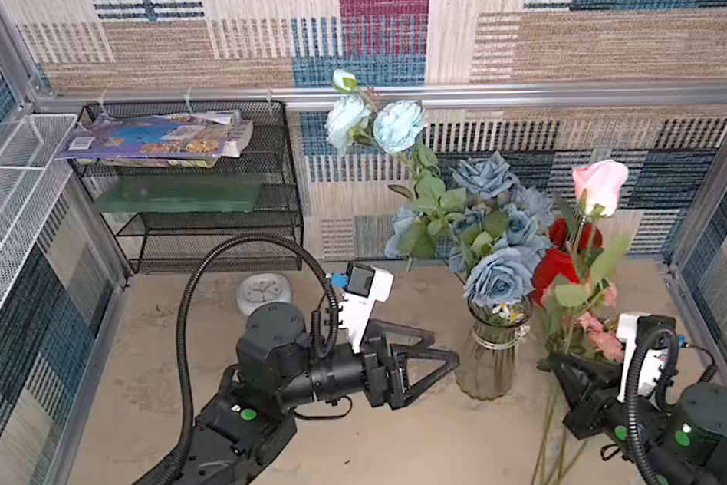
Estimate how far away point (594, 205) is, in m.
0.60
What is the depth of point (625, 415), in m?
0.47
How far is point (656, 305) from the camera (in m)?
1.16
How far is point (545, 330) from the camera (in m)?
1.06
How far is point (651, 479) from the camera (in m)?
0.47
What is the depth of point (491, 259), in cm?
72.4
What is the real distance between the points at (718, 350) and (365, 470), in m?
0.73
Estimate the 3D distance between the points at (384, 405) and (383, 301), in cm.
11.0
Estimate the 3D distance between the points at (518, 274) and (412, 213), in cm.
18.1
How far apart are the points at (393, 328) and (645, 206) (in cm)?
73.6
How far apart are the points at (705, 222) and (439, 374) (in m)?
0.84
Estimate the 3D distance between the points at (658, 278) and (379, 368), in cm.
85.1
